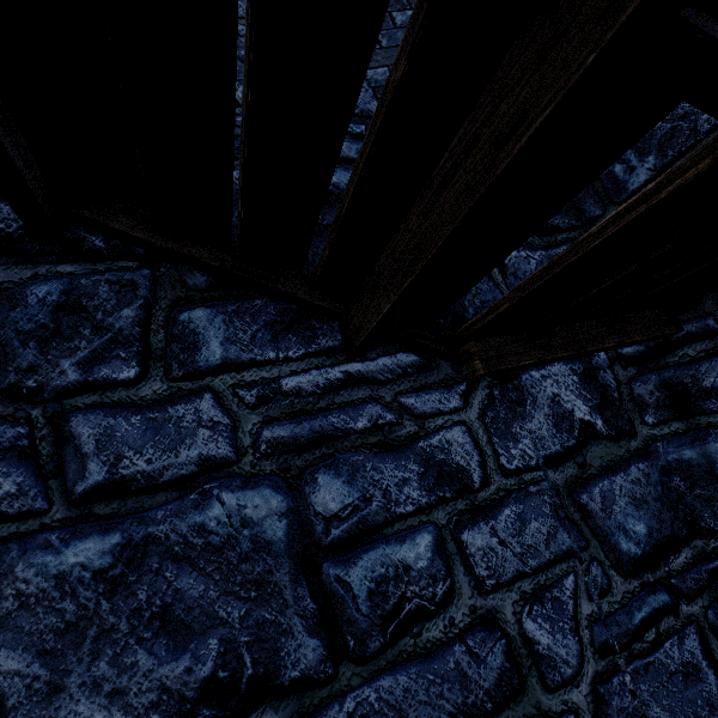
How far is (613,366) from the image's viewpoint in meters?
2.55

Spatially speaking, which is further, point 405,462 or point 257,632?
point 405,462

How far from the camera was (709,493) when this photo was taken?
2.32 meters

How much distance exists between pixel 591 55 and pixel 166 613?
1.96m

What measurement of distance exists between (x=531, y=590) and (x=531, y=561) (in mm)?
123

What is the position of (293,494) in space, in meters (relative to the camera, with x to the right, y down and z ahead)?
(-0.29, 0.59, 1.67)

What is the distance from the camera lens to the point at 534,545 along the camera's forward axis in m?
1.95

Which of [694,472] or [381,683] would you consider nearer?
[381,683]

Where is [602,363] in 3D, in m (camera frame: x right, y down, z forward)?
(1.60, 0.03, 2.55)

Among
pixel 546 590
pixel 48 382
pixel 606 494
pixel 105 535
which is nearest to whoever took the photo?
pixel 105 535

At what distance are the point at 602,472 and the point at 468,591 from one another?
1099mm

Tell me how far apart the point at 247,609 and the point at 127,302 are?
1394mm

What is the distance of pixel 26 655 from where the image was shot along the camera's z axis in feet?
4.09

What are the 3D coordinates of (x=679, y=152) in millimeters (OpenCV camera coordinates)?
(1947, -1257, 2340)

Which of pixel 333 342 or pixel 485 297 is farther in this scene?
pixel 485 297

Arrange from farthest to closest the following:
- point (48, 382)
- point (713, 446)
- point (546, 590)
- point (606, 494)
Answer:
point (713, 446) → point (606, 494) → point (546, 590) → point (48, 382)

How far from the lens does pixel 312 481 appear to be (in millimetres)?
1715

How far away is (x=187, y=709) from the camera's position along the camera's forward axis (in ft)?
4.35

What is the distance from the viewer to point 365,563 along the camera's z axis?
65.7 inches

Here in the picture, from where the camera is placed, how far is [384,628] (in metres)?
1.60

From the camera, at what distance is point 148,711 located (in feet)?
4.25

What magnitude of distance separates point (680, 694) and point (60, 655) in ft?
8.91

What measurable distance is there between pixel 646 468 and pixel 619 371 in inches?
24.0
